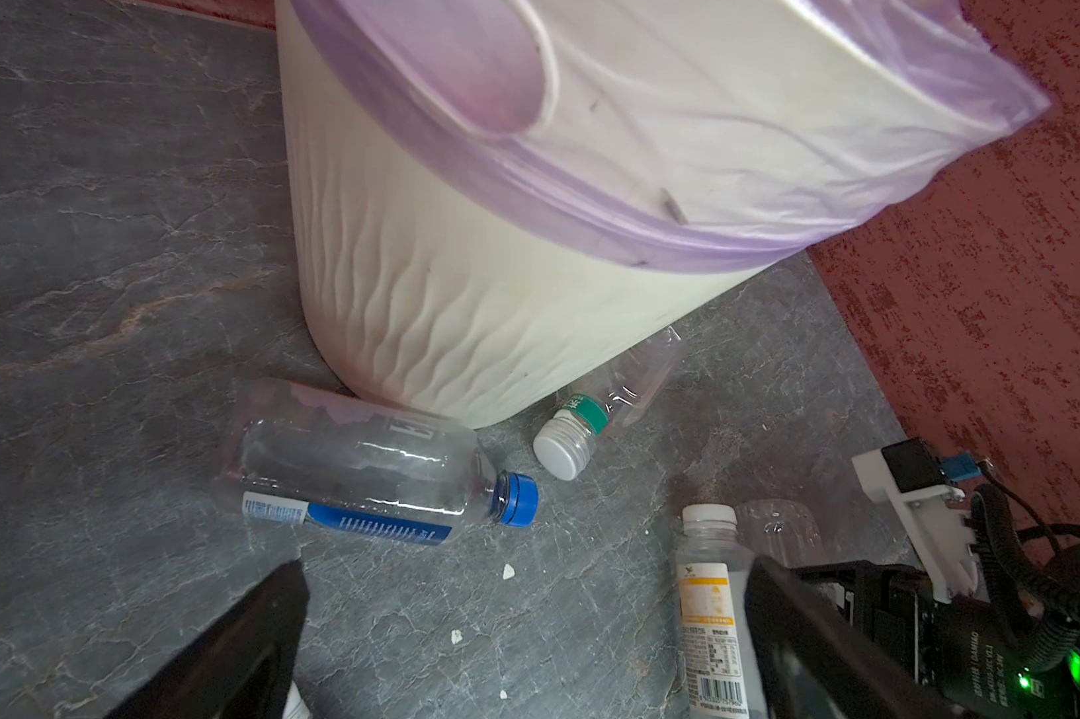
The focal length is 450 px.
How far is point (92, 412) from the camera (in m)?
0.25
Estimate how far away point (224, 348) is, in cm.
28.8
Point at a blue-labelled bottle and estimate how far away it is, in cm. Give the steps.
Location: (334, 460)
Opposite edges: (224, 438), (535, 513)
Size in the image = sqrt((535 - 224)^2 + (513 - 438)^2) = 320 px
Actual size ≈ 17.9 cm
Distance = focal length * actual size / size in the image = 450 * 17.9 / 320 = 25.2 cm
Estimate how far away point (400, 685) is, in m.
0.26
